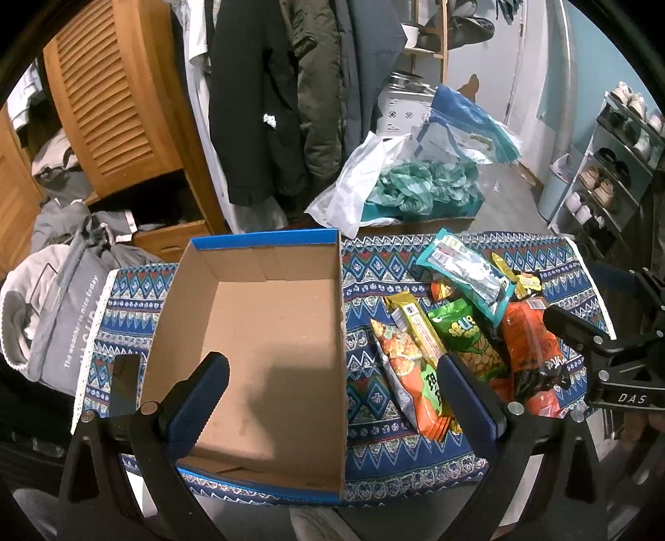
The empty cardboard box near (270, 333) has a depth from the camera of 36.5 cm.
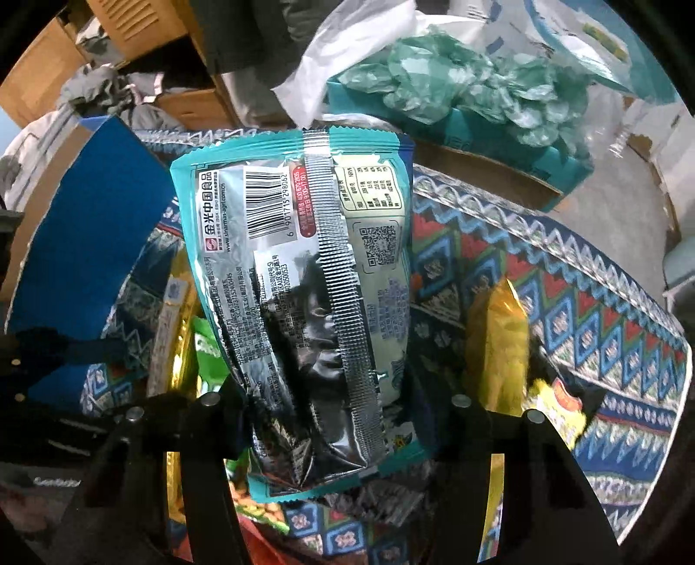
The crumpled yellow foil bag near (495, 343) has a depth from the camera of 11.4 cm.
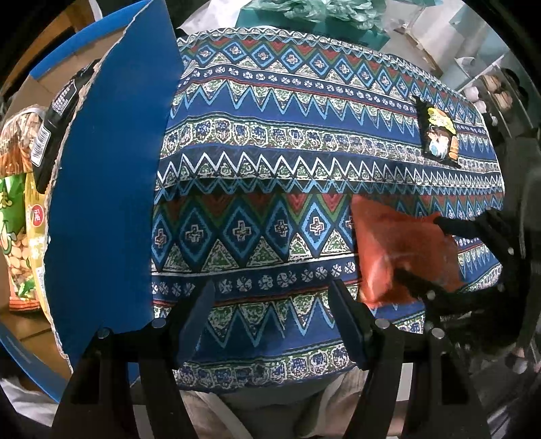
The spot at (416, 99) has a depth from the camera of 21.6 cm.
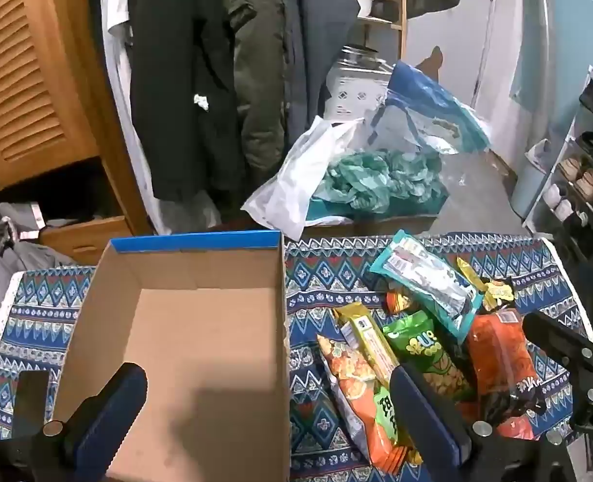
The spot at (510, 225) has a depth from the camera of 115.8 cm.
